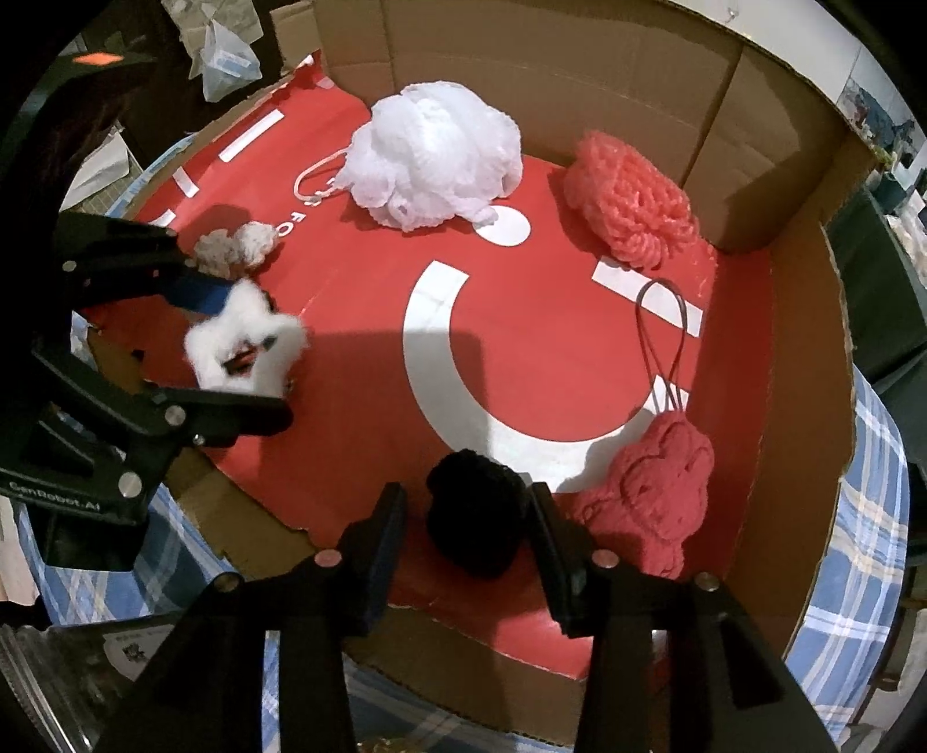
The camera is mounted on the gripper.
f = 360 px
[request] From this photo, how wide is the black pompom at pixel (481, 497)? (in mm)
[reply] 33 mm wide.
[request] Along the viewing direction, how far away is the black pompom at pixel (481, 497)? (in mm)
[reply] Estimated at 107 mm.
